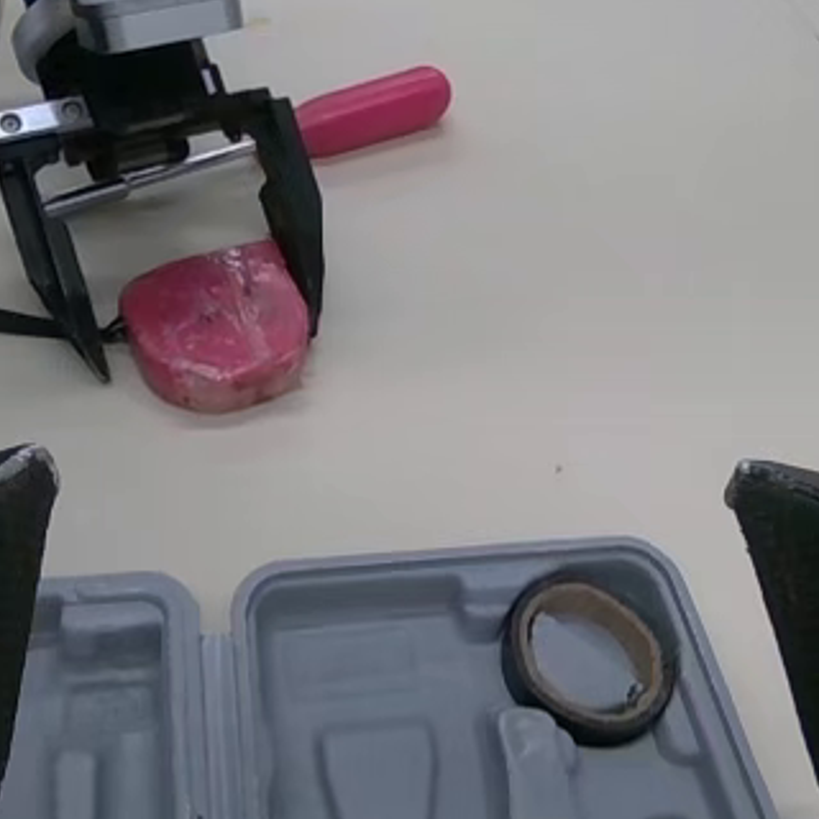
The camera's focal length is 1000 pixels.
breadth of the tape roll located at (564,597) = 4.3 centimeters
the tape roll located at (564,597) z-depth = 26.3 centimeters
